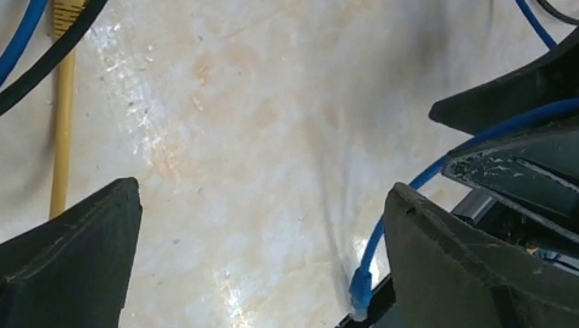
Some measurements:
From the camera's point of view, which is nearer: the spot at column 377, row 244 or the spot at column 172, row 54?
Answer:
the spot at column 172, row 54
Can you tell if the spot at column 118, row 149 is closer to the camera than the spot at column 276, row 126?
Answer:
yes
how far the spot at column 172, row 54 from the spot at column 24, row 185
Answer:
about 0.089 metres
